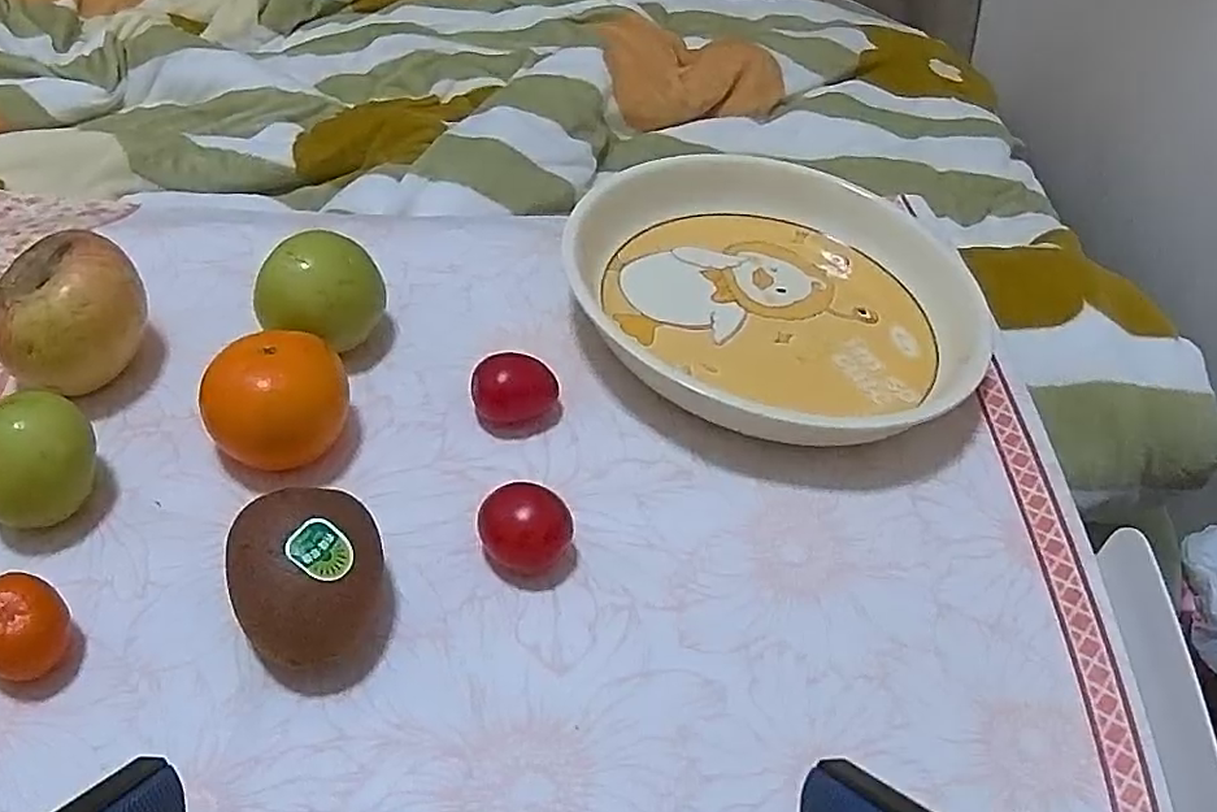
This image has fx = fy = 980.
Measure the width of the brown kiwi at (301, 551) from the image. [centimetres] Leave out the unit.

5.1

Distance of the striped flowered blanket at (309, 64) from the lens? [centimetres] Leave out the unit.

97.0

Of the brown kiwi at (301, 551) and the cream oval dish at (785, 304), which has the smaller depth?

brown kiwi

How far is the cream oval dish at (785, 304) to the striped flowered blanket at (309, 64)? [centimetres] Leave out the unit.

75.3

